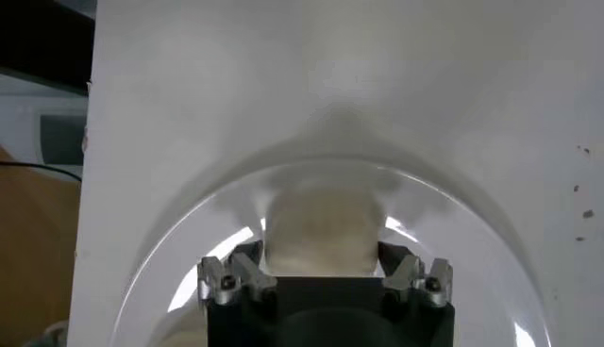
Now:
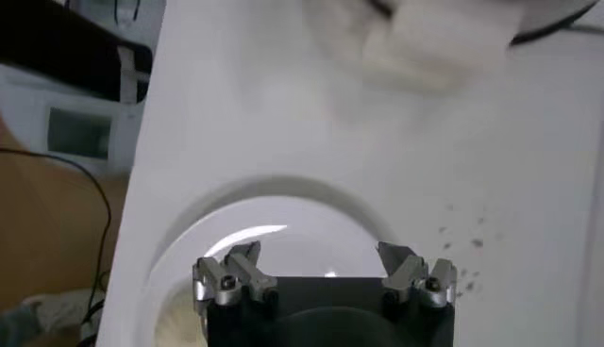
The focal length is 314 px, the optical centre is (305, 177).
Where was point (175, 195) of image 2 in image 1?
[151, 180]
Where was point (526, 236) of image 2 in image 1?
out of view
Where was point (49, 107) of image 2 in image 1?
[38, 115]
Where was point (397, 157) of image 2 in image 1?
[484, 85]
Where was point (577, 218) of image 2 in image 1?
out of view
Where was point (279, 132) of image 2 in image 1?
[297, 68]
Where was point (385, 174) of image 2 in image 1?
[467, 114]
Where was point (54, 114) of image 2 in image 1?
[44, 120]
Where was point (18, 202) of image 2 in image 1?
[27, 224]
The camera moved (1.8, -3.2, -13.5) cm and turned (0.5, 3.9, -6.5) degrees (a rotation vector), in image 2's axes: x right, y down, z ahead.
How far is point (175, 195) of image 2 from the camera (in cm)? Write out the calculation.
In image 1: (151, 180)
Lens distortion: small
Without the rotation = (151, 180) rotated by (-0.5, -3.9, 6.5) degrees = (124, 164)
Parallax in x = 124 − 175 = -51 px
Pixels from centre = 124 − 305 = -181 px
Depth = (focal length × move right − pixels from centre × move ahead) ÷ parallax = (314 × 1.8 − (-181) × (-13.5)) ÷ (-51) = (565.2 − 2443.5) ÷ (-51) = -1878.3 ÷ (-51) = 36.8 cm
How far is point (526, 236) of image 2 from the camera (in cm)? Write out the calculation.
In image 1: out of view, so can't triangulate
Depth ≈ 41.2 cm
